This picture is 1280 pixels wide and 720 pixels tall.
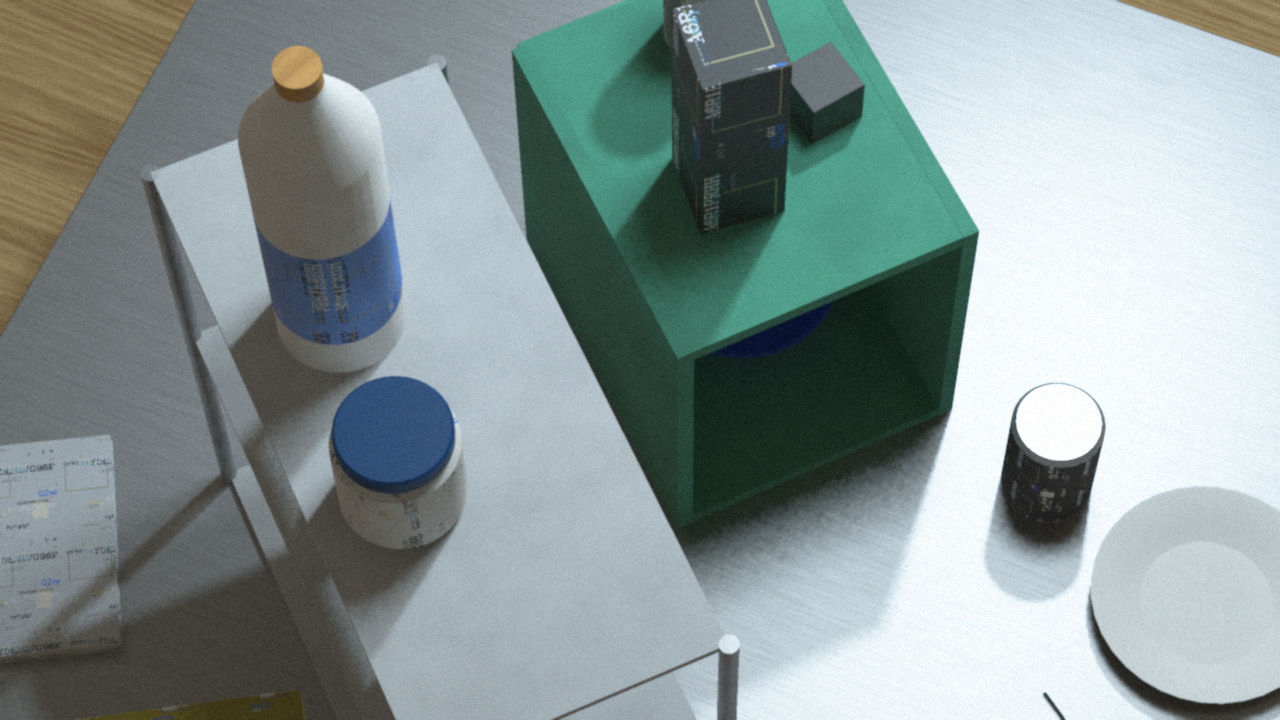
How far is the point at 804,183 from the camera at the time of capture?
262.5 centimetres

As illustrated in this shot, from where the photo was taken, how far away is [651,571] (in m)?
2.275

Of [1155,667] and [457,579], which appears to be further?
[1155,667]

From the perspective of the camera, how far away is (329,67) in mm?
3025

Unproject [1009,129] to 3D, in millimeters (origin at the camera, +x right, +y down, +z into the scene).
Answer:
(315, -196, 2989)

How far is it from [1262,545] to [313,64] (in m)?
1.040

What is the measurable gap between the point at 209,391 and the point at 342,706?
27.0 centimetres

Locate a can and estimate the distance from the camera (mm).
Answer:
(1052, 451), 2726 mm

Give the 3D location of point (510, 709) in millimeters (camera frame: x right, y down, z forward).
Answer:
(-82, 222, 2231)

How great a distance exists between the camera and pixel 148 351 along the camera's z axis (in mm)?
2899

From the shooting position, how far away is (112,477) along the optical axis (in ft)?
9.293

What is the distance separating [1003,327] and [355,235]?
0.854 metres

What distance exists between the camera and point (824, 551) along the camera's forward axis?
2809 mm

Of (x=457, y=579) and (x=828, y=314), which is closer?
(x=457, y=579)

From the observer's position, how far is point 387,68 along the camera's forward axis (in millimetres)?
3024

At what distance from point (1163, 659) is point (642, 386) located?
46.2 cm

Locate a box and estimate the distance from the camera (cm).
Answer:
(730, 110), 246.2 cm

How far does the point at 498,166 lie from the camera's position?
117.22 inches

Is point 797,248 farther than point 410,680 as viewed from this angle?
Yes
